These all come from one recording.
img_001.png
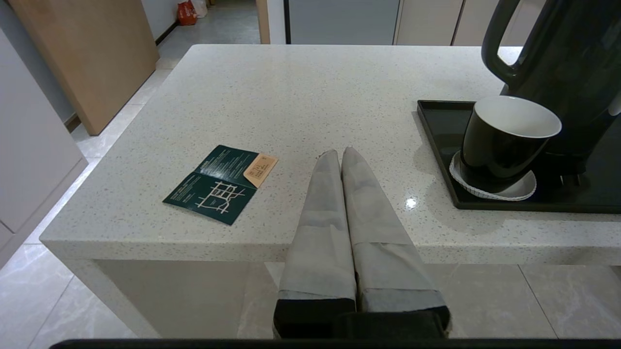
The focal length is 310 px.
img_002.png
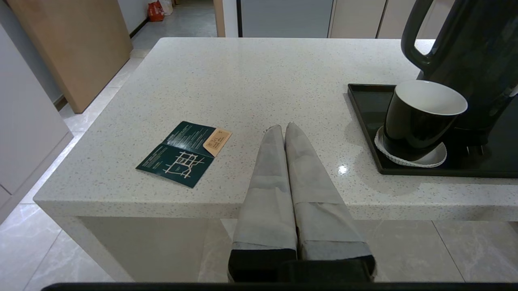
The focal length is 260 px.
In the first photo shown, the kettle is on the right.
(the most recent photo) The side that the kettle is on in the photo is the right.
